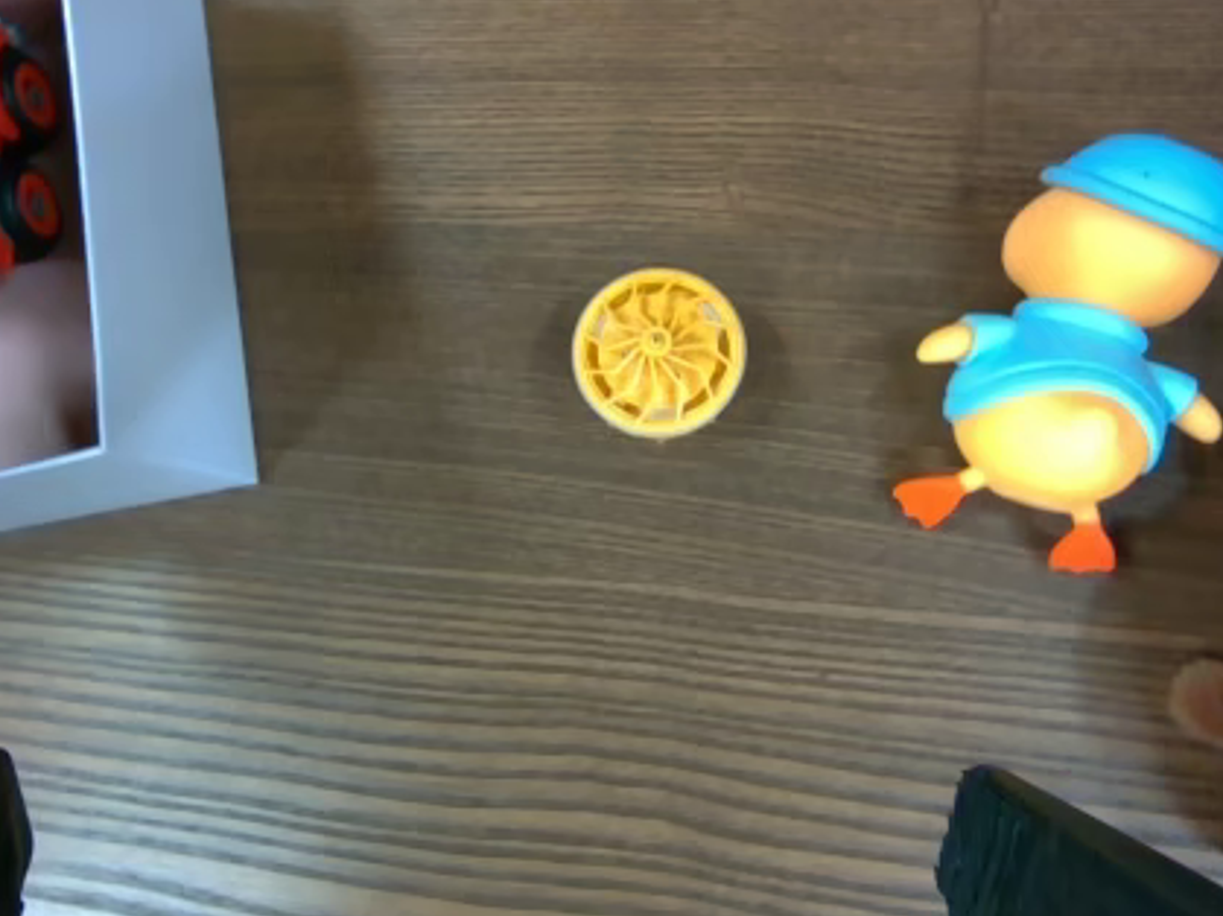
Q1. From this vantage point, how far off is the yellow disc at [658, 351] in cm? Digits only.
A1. 28.4

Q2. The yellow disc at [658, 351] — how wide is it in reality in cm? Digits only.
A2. 5.0

